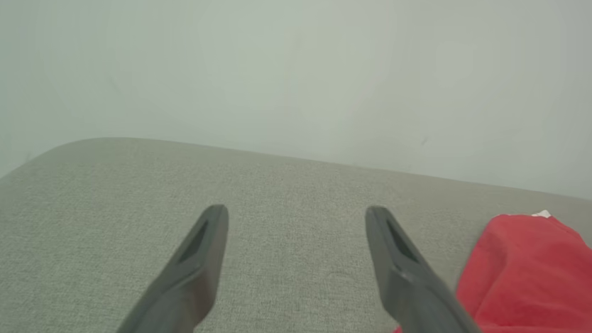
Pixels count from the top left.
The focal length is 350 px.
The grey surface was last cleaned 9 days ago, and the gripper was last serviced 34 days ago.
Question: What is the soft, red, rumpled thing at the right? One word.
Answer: Cloth

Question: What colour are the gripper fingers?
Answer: Dark grey

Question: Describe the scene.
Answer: Two dark, blurry gripper fingers reach in from the bottom of the view over a flat, textured grey surface. A piece of red fabric lies at the right, partly out of view. A plain pale wall or panel fills the background.

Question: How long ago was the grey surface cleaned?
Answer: 9 days ago

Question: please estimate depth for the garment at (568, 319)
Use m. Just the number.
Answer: 0.221

